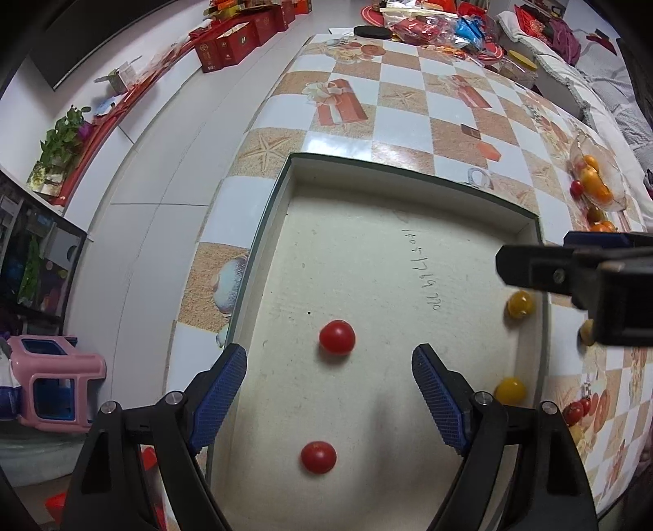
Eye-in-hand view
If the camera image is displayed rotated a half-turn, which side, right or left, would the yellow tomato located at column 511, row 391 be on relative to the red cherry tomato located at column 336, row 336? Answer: Left
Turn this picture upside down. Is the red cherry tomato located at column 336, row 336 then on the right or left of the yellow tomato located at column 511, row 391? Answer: Right
